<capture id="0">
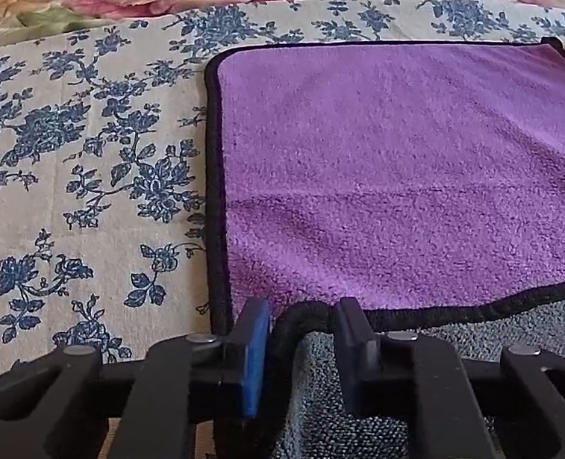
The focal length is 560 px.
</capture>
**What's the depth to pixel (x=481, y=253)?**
The distance from the camera to pixel (x=481, y=253) is 22.7 cm.

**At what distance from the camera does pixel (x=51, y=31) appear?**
Pixel (x=51, y=31) appears at a camera distance of 45.1 cm.

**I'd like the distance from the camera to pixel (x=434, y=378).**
The image puts pixel (x=434, y=378) at a depth of 8.5 cm.

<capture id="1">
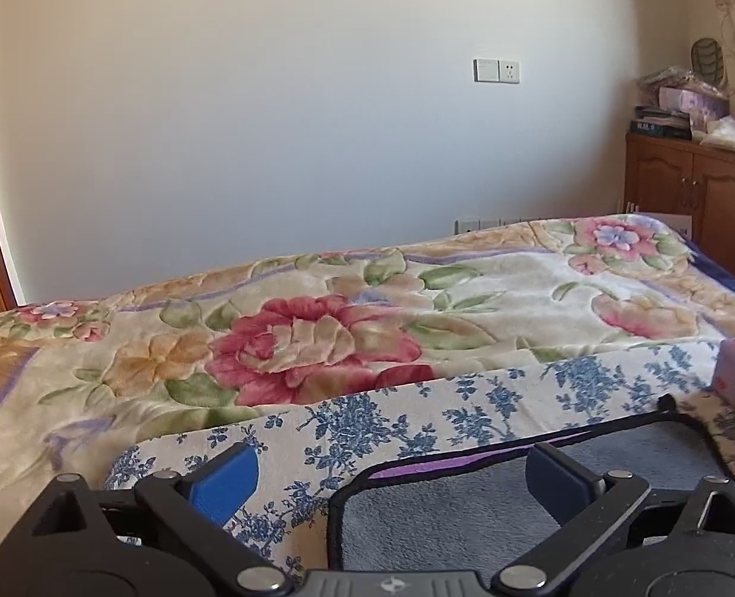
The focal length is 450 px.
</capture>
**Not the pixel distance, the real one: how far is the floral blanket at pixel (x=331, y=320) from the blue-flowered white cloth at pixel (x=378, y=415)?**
distance from the floral blanket at pixel (x=331, y=320) to the blue-flowered white cloth at pixel (x=378, y=415) is roughly 24.6 cm

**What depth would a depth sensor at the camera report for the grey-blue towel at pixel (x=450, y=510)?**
The grey-blue towel at pixel (x=450, y=510) is at a depth of 25.9 cm.

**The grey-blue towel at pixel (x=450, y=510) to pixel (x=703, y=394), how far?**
The vector from the grey-blue towel at pixel (x=450, y=510) to pixel (x=703, y=394) has a length of 29.6 cm.

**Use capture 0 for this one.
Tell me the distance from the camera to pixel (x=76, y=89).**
Pixel (x=76, y=89) is at a depth of 35.5 cm.

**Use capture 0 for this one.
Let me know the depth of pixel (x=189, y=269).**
Pixel (x=189, y=269) is at a depth of 22.6 cm.

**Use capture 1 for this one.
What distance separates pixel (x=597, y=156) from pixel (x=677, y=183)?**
In the real scene, pixel (x=597, y=156) and pixel (x=677, y=183) are separated by 35.8 cm, point to point.

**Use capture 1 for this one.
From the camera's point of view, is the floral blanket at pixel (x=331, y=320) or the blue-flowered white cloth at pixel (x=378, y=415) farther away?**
Of the pair the blue-flowered white cloth at pixel (x=378, y=415) and the floral blanket at pixel (x=331, y=320), the one farther out is the floral blanket.

